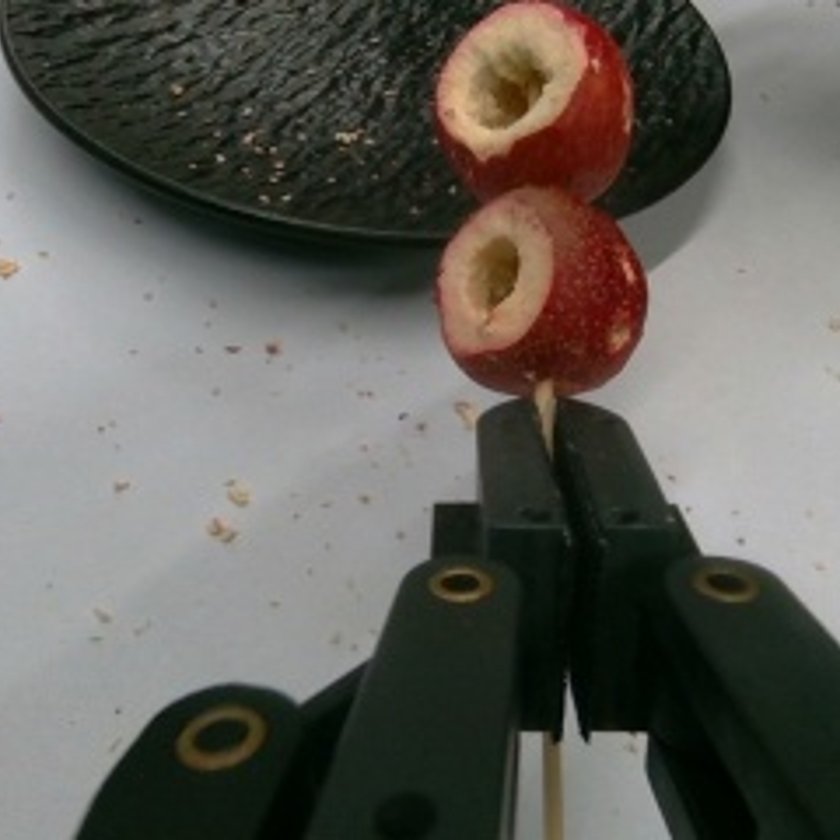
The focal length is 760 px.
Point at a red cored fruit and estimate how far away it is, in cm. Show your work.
Location: (533, 110)
Opposite edges: (435, 99), (631, 99)
Apparent span = 631 − 435 = 196 px
Real span ≈ 2.7 cm
Distance = focal length × real span ÷ apparent span = 760 × 2.7 ÷ 196 = 10.5 cm
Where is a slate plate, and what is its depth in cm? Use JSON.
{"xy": [246, 99], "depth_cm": 20.6}
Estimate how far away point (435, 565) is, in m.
0.074
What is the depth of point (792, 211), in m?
0.232
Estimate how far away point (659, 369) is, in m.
0.185
